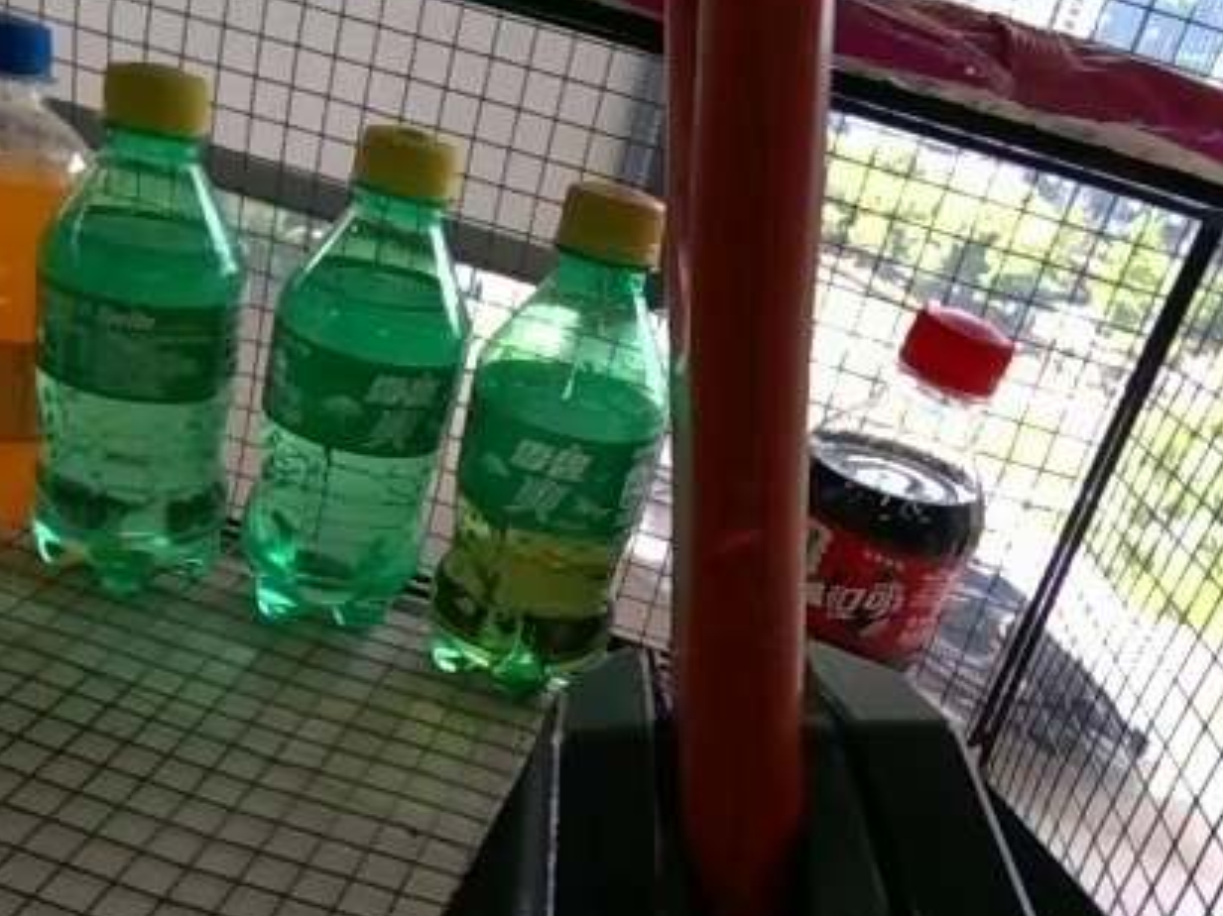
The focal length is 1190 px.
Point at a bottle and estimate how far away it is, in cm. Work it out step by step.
Pixel: (373, 322)
Edge pixels: (324, 614), (405, 130)
Span in pixels = √((405 - 324)² + (614 - 130)²) = 491 px
Physical span ≈ 15.2 cm
Depth = focal length × physical span / span in pixels = 1190 × 15.2 / 491 = 36.8 cm
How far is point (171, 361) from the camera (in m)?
0.347
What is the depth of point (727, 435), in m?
0.063
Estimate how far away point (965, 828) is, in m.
0.066
